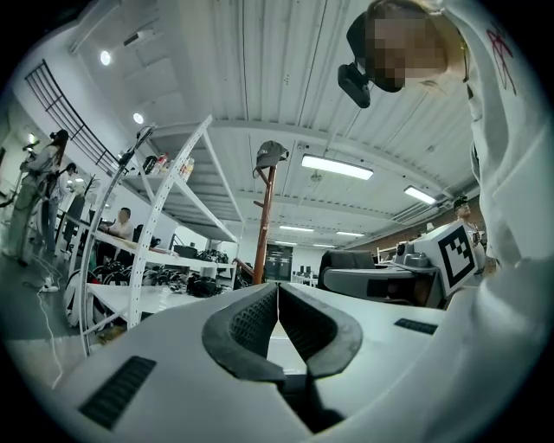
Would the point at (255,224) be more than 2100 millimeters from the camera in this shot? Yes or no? Yes
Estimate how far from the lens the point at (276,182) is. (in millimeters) That's 2872 millimeters.
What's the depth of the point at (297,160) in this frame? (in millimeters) The depth is 2207 millimeters.
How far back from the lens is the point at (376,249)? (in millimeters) Maybe 4296 millimeters.
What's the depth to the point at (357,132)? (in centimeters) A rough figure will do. I'd say 151 centimeters.
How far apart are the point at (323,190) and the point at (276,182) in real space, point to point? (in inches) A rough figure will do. Looks like 44 inches.
